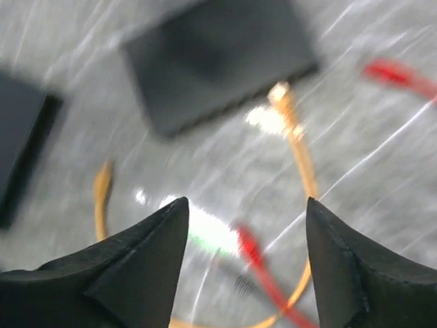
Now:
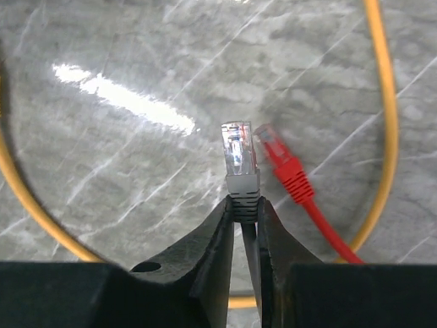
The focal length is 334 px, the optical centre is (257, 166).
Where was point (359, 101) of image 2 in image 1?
[297, 202]
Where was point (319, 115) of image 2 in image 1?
[274, 209]
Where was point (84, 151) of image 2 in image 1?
hidden
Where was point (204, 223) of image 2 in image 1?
on the gripper
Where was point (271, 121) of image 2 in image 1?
[247, 212]
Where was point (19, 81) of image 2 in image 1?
[119, 184]
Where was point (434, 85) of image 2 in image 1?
[341, 195]
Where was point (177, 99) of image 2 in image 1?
[197, 197]
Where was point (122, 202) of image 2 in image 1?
hidden
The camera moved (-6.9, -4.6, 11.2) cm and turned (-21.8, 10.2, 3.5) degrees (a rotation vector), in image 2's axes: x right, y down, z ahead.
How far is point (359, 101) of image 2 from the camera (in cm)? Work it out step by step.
In image 1: (297, 202)
Lens distortion: small
With the camera's turn undone = (297, 202) rotated by (21.8, -10.2, -3.5) degrees = (235, 72)
Parallax in x = 235 - 359 = -124 px
Pixels from centre = 235 - 257 = -22 px
Depth = (focal length * move right - pixels from centre * move ahead) / parallax = (334 * (-6.9) - (-22) * 11.2) / (-124) = (-2304.6 - (-246.4)) / (-124) = -2058.2 / (-124) = 16.6 cm
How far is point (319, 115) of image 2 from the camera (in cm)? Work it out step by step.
In image 1: (274, 209)
Lens distortion: small
With the camera's turn undone = (274, 209) rotated by (21.8, -10.2, -3.5) degrees = (212, 80)
Parallax in x = 212 - 319 = -107 px
Pixels from centre = 212 - 257 = -45 px
Depth = (focal length * move right - pixels from centre * move ahead) / parallax = (334 * (-6.9) - (-45) * 11.2) / (-107) = (-2304.6 - (-504)) / (-107) = -1800.6 / (-107) = 16.8 cm
